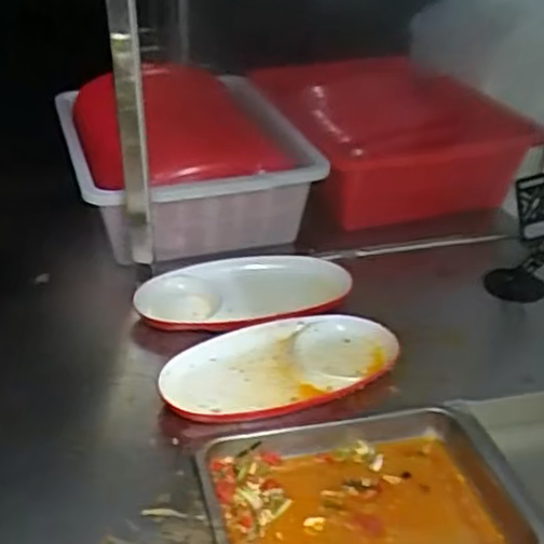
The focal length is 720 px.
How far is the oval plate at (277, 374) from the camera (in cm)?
98.1
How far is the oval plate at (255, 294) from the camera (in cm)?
111.2
